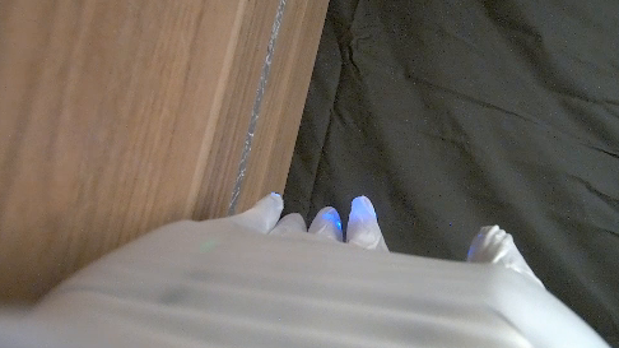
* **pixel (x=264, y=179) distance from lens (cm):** 37.0
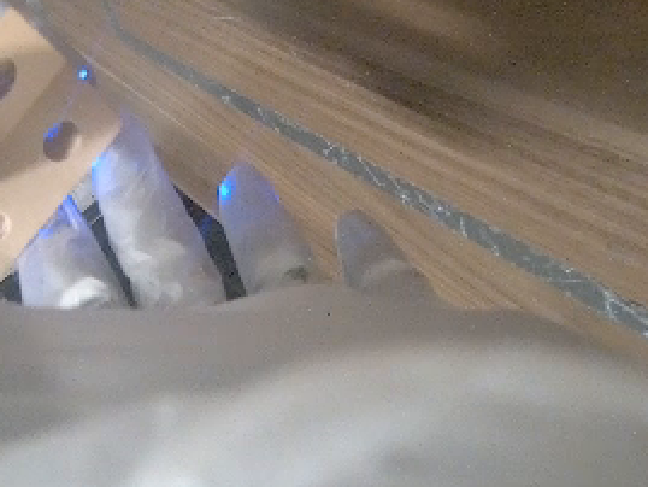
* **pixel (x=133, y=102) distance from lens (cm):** 56.4
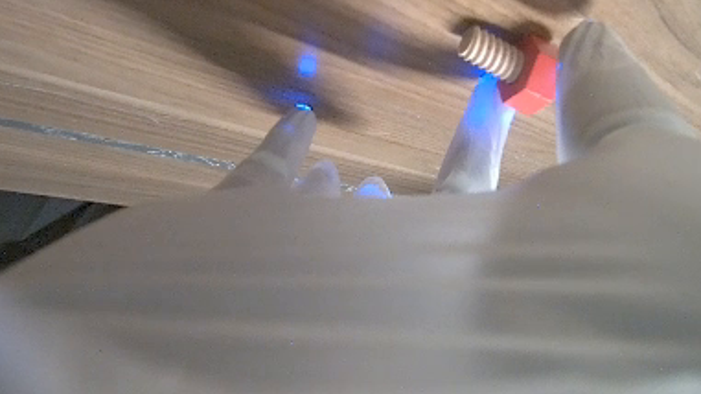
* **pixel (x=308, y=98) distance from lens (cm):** 20.1
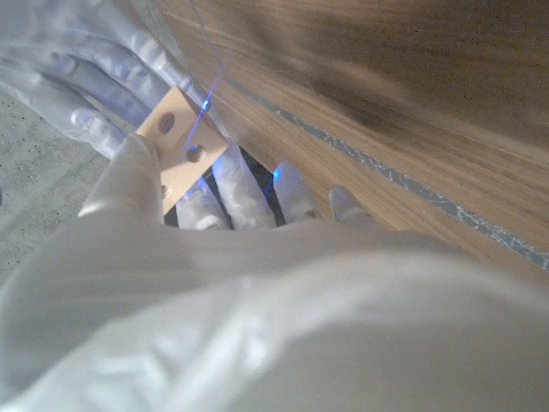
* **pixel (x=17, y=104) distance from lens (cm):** 47.2
